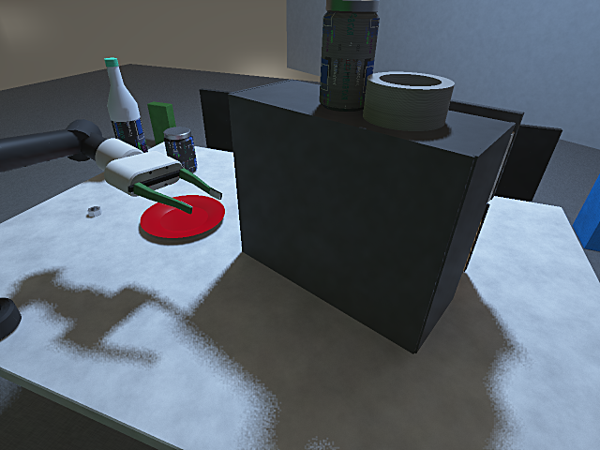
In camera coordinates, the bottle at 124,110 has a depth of 0.943m.
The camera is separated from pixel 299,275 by 0.636m.
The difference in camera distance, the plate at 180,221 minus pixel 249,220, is 0.149m.
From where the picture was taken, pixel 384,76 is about 0.464m away.
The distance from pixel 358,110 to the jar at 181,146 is 0.642m.
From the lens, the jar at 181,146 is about 0.980m away.
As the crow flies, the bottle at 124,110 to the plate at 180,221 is 0.378m.
